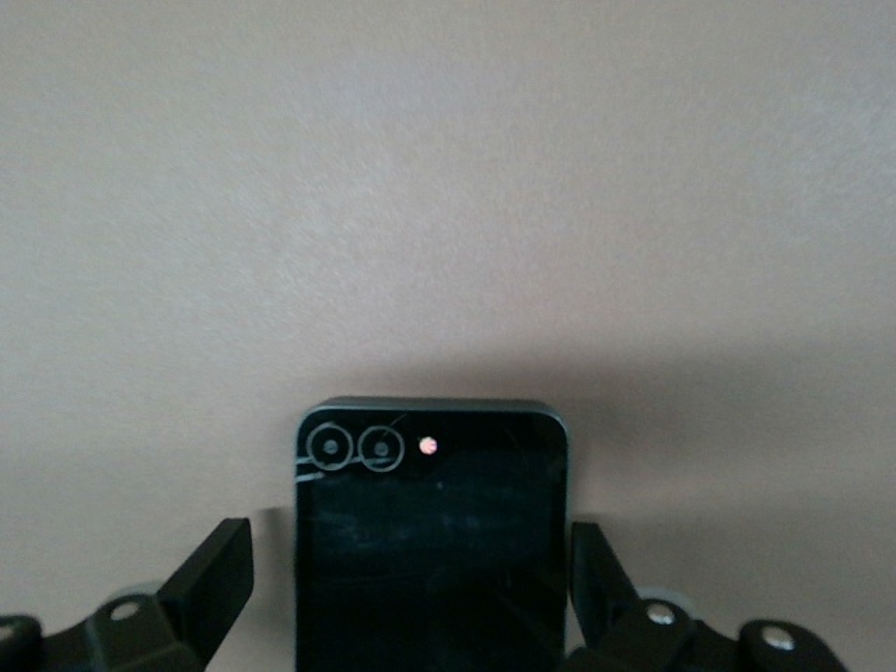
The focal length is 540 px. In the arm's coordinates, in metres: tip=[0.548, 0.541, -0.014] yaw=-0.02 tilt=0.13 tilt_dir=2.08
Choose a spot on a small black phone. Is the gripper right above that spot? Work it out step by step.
Small black phone: pixel (431, 532)
Spot straight below the gripper: (416, 535)
Error right in the picture ≈ 0.008 m
Error up in the picture ≈ 0.009 m
Picture right, in the arm's axes = (cos(yaw), sin(yaw)) = (cos(-0.02), sin(-0.02)) = (1.000, -0.020)
Picture up, in the arm's axes = (-sin(yaw), cos(yaw)) = (0.020, 1.000)
Move = error right × picture right + error up × picture up = 0.008 × (1.000, -0.020) + 0.009 × (0.020, 1.000) = (0.008, 0.009) m
New position = tip + move = (0.548, 0.541) + (0.008, 0.009) = (0.556, 0.550) m
Distance to move = √(0.008² + 0.009²) = 0.012 m
Lined up (within 0.02 m)? 0.012 < 0.02, so yes
